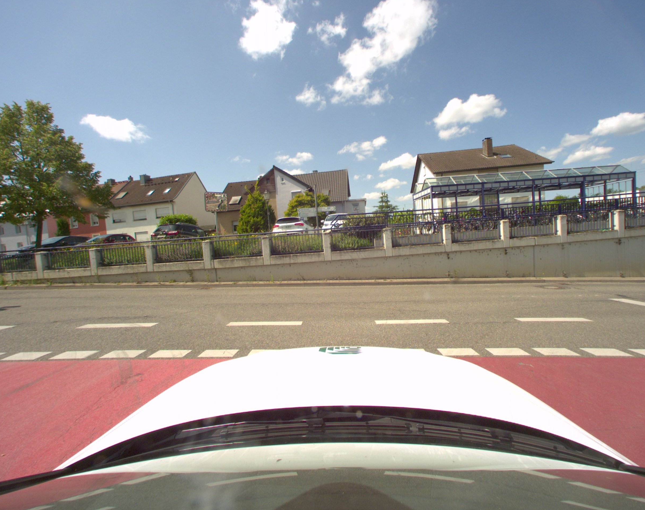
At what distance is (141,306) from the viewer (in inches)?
296

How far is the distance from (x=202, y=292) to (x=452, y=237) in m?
10.4

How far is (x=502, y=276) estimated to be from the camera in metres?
10.8

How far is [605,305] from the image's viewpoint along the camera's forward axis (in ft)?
21.3

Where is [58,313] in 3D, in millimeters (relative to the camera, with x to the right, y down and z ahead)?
(-6522, 1433, 6850)

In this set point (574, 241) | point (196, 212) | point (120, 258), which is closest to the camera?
point (574, 241)

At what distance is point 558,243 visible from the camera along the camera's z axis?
1068cm

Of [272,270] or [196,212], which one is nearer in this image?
[272,270]

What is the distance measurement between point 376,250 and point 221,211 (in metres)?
7.42

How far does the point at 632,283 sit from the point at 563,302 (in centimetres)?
663

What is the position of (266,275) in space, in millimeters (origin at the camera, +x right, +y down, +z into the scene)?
(-2325, 853, 11192)

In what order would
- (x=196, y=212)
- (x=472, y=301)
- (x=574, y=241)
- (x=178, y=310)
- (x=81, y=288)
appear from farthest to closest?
(x=196, y=212) > (x=81, y=288) > (x=574, y=241) > (x=472, y=301) > (x=178, y=310)

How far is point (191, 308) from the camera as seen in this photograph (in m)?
6.97

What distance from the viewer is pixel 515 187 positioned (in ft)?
51.7

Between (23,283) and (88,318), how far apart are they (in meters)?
10.2

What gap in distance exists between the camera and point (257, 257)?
11166 mm

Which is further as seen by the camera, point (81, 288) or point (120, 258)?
point (120, 258)

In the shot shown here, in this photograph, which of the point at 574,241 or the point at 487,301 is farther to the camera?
the point at 574,241

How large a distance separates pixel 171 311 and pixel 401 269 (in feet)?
27.3

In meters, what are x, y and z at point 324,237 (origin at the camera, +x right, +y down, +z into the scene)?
(0.10, -0.72, 10.83)

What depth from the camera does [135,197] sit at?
38.0 m

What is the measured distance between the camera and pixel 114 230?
38.1 metres

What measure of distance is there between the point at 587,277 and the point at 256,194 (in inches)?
1039
